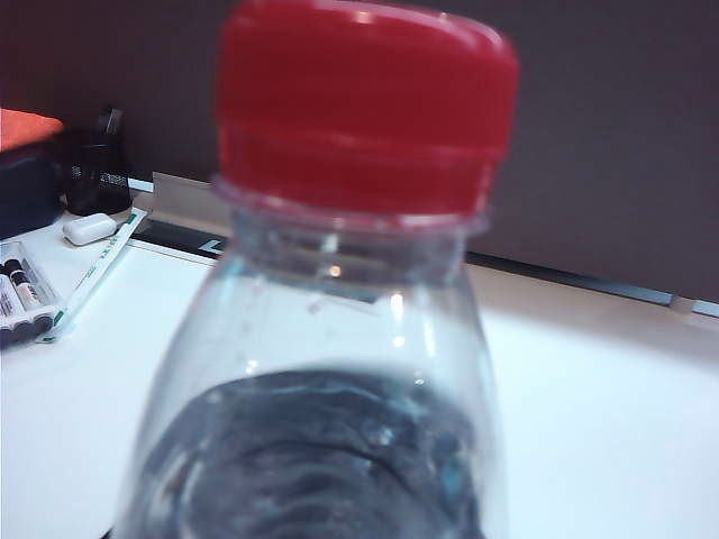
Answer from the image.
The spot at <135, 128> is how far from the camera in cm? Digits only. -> 72.2
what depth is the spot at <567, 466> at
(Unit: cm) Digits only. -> 37.3
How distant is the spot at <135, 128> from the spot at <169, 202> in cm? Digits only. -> 11.8
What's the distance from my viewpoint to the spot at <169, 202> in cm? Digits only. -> 70.9
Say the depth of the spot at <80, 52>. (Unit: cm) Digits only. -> 69.3
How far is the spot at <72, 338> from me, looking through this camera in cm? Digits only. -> 45.9
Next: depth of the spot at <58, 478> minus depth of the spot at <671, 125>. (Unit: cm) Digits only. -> -16.4
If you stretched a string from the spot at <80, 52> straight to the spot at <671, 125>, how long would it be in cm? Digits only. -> 72.5
